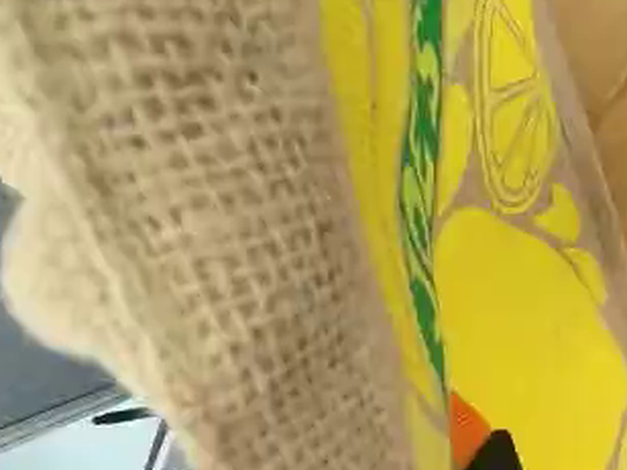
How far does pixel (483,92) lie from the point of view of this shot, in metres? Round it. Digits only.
0.21
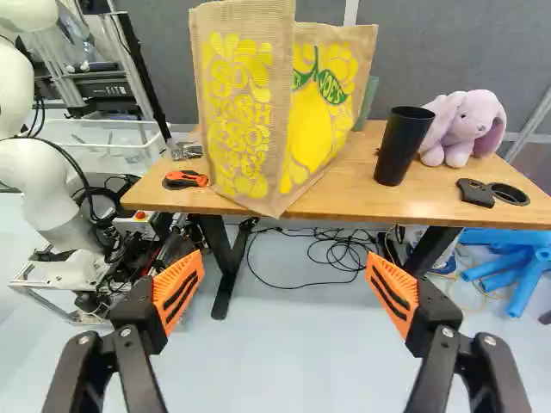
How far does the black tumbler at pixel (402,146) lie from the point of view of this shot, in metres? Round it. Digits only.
0.45
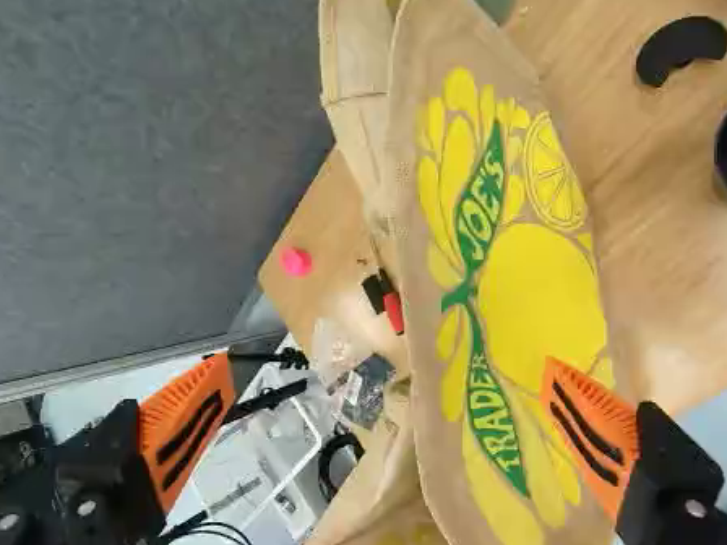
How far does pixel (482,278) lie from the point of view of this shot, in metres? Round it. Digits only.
0.32
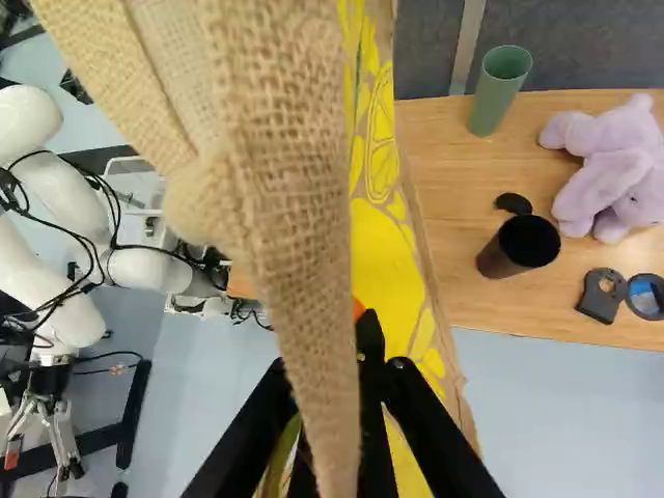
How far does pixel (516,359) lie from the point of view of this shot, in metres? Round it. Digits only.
1.05
